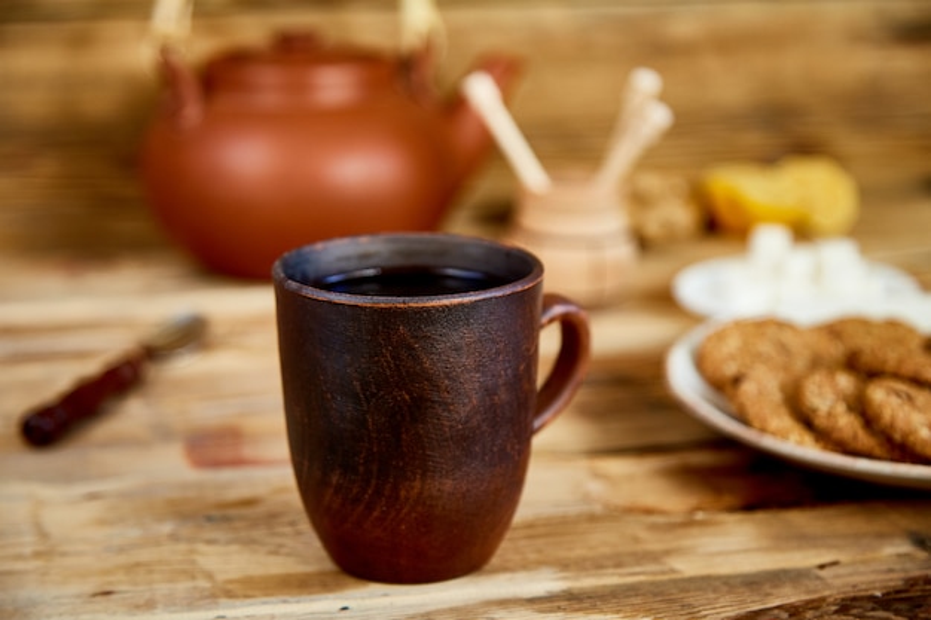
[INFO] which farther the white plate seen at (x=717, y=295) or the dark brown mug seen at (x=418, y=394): white plate
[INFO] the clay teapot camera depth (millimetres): 772
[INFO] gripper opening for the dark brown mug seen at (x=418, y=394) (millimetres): 94
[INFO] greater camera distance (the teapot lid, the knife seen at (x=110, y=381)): teapot lid
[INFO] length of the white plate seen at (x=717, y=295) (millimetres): 120
